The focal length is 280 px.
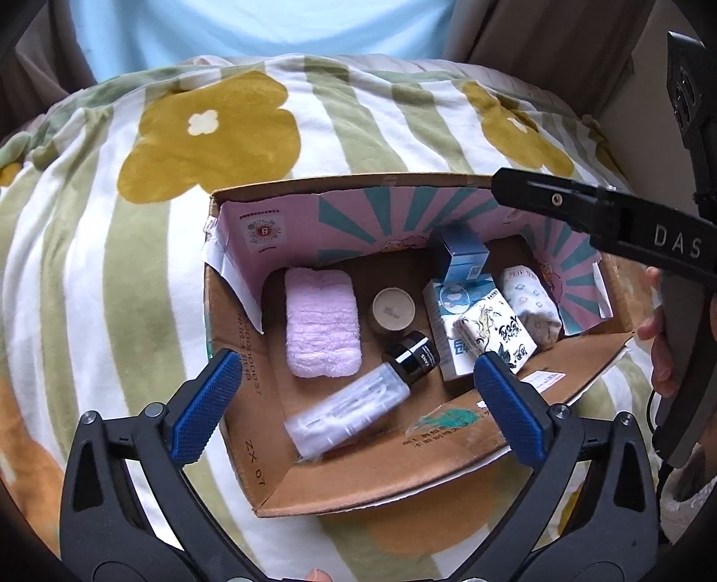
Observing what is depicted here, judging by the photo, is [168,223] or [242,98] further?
[242,98]

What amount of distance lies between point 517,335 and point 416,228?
120mm

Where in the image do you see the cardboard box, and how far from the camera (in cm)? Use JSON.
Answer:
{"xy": [251, 452], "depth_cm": 10.5}

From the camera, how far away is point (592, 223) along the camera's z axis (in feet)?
0.230

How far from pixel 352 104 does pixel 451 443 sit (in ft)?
1.379

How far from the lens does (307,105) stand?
0.325m

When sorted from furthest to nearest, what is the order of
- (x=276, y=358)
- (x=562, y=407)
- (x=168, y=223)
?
(x=168, y=223) → (x=276, y=358) → (x=562, y=407)

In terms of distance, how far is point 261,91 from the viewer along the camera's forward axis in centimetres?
31.8

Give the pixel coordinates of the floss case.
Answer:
[347, 411]

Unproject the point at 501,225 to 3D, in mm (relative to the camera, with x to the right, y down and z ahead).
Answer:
(144, -49, 250)

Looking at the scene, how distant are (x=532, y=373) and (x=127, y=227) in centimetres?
39.3

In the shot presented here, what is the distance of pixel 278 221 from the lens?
0.176 metres

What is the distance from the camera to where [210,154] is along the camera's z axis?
270 mm

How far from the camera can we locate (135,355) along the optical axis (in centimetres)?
17.3

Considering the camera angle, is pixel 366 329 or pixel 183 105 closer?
pixel 366 329

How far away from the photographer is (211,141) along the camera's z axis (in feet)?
0.905

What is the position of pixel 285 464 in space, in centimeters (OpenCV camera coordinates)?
(-4.5, 11.6, 13.5)

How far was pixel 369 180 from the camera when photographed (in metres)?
0.166

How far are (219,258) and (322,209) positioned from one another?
7.3 centimetres
